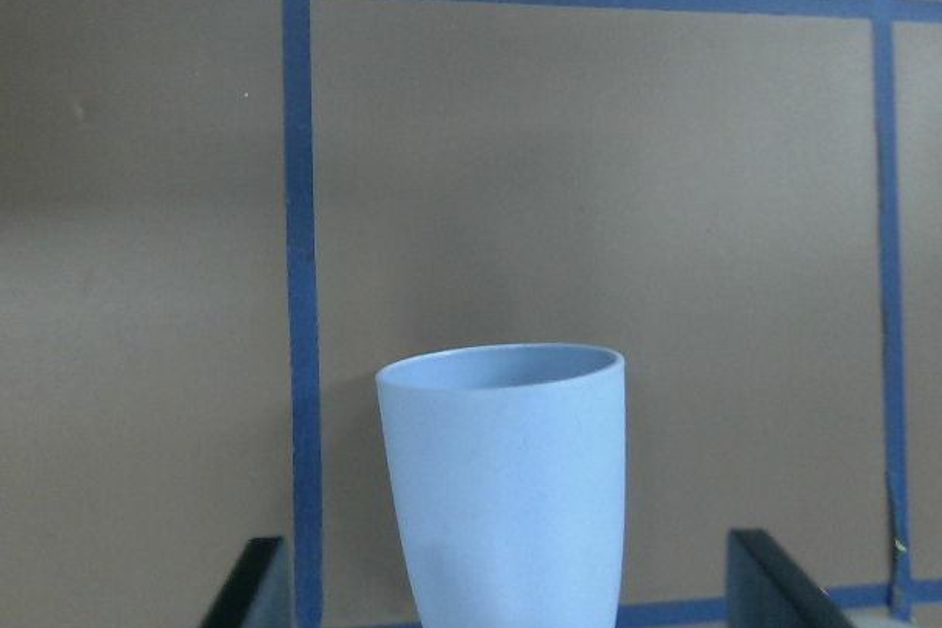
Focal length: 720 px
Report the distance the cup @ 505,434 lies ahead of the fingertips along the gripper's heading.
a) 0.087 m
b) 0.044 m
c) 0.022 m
b
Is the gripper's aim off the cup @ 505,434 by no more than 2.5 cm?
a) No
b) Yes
b
